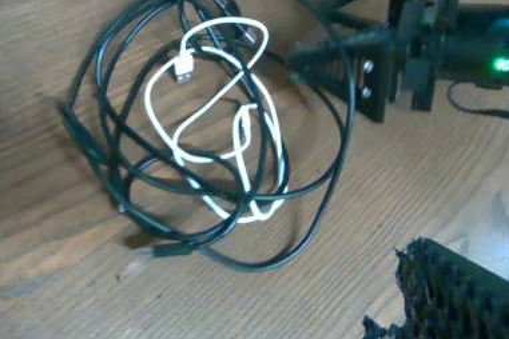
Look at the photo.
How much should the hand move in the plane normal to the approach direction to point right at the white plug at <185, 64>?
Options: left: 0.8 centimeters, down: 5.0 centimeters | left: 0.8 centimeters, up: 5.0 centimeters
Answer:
left: 0.8 centimeters, down: 5.0 centimeters
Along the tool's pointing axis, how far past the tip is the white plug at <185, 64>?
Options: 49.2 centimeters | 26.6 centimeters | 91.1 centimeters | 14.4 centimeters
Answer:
26.6 centimeters
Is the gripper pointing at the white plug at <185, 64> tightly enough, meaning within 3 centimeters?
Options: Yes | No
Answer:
No
